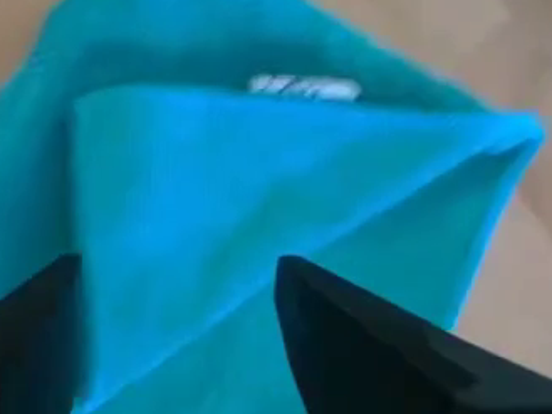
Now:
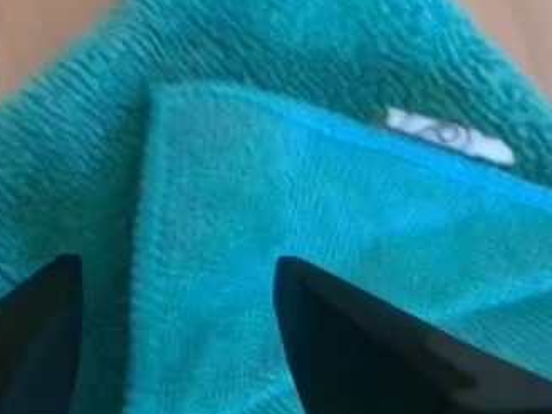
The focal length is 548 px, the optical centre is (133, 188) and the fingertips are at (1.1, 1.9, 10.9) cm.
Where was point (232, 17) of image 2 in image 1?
[121, 37]
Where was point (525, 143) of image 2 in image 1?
[370, 79]
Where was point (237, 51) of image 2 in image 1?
[129, 61]
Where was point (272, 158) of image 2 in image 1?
[169, 134]
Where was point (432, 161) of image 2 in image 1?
[294, 109]
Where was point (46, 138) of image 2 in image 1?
out of view
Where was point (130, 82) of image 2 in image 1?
[55, 102]
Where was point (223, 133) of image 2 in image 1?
[126, 124]
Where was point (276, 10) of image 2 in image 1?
[154, 24]
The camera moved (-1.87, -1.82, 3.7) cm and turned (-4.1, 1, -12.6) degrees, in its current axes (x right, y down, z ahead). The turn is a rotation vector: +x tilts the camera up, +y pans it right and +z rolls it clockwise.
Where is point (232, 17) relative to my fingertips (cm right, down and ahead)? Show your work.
Match in image 1: (121, 37)
Lens distortion: small
With the camera's turn undone = (121, 37) rotated by (4.1, -1, 12.6) degrees = (149, -6)
Shift in x = 149 - 232 = -83 px
Pixels from centre = 149 - 133 = 16 px
Depth = (focal length * move right - pixels from centre * move ahead) / shift = (548 * (-1.87) - 16 * 3.7) / (-83) = (-1024.76 - 59.2) / (-83) = -1083.96 / (-83) = 13.1 cm
Right of the camera = (x - centre x) * depth / focal length = (232 - 133) * 13.1 / 548 = 2.4 cm
Down from the camera = (y - centre y) * depth / focal length = (17 - 188) * 13.1 / 548 = -4.1 cm
From the fingertips = (right, down, depth) - fingertips = (2.4, -4.1, 13.1) - (1.1, 1.9, 10.9) = (1.3, -6.0, 2.2) cm
Between the fingers? no
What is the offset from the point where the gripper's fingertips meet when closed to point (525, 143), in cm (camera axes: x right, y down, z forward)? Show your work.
Match in image 1: (370, 79)
Lens distortion: small
With the camera's turn undone = (370, 79) rotated by (4.1, -1, 12.6) degrees = (384, 93)
Shift in x = 384 - 525 = -141 px
Pixels from centre = 384 - 133 = 251 px
Depth = (focal length * move right - pixels from centre * move ahead) / shift = (548 * (-1.87) - 251 * 3.7) / (-141) = (-1024.76 - 928.7) / (-141) = -1953.46 / (-141) = 13.9 cm
Right of the camera = (x - centre x) * depth / focal length = (525 - 133) * 13.9 / 548 = 9.9 cm
Down from the camera = (y - centre y) * depth / focal length = (143 - 188) * 13.9 / 548 = -1.1 cm
From the fingertips = (right, down, depth) - fingertips = (9.9, -1.1, 13.9) - (1.1, 1.9, 10.9) = (8.8, -3.0, 3.0) cm
Between the fingers? no
